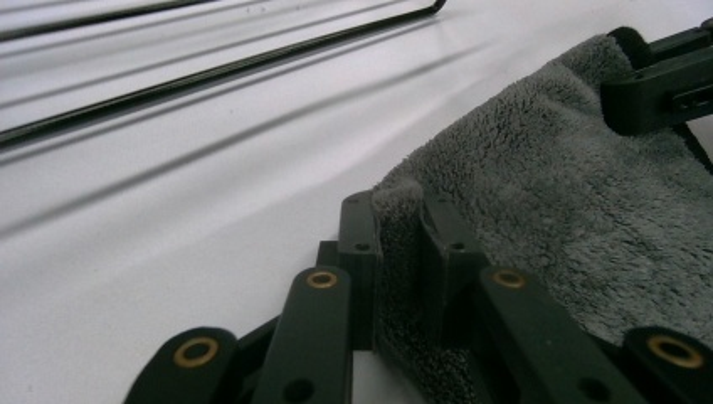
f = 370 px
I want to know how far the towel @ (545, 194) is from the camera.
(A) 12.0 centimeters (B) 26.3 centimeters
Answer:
(A)
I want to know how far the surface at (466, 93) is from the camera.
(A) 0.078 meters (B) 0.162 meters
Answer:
(B)
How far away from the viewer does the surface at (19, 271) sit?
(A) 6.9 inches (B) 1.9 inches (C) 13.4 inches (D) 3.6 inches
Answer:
(D)
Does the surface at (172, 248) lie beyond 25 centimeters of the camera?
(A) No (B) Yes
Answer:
(A)
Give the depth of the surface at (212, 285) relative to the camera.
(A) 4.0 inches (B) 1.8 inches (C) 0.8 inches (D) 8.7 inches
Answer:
(A)
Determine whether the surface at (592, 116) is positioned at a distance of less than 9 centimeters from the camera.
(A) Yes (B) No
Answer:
(B)
